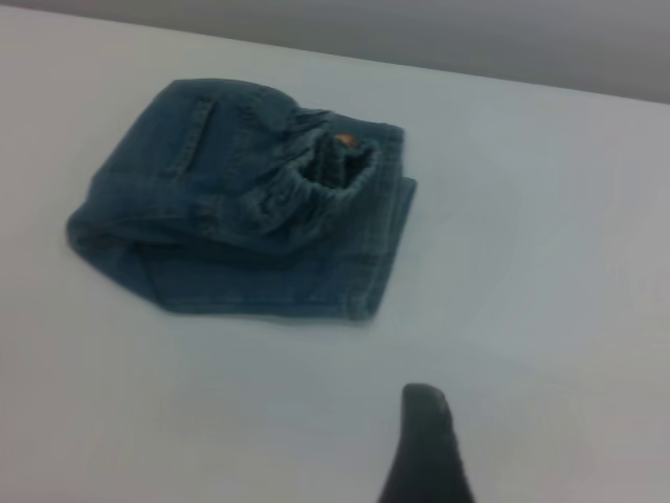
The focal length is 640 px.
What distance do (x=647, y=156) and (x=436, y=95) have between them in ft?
0.751

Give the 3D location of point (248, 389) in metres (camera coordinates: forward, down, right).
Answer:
(0.480, 0.099, -0.061)

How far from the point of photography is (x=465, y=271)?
55.5 centimetres

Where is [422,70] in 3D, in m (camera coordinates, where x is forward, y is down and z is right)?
(0.754, -0.220, 0.109)

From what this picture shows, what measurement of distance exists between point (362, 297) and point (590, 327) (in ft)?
0.610

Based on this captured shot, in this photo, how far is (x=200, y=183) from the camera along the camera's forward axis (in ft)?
1.825

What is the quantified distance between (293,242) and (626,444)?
0.286m

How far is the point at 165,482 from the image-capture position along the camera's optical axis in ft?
1.414

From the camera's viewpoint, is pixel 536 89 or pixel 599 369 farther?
pixel 536 89

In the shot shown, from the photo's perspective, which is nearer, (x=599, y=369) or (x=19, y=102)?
(x=599, y=369)

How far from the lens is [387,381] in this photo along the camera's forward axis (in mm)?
485

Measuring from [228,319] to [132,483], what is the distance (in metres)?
0.144

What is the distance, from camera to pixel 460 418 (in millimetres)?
466

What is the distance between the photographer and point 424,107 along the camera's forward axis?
2.322 feet

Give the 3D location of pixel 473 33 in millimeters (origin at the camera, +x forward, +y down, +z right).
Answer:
(783, -274, 176)

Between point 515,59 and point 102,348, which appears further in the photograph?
point 515,59

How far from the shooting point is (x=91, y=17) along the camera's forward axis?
87.5 centimetres

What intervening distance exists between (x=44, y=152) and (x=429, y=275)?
408 millimetres

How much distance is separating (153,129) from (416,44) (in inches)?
14.81

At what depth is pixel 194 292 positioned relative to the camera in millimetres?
522

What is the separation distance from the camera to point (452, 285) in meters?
0.545
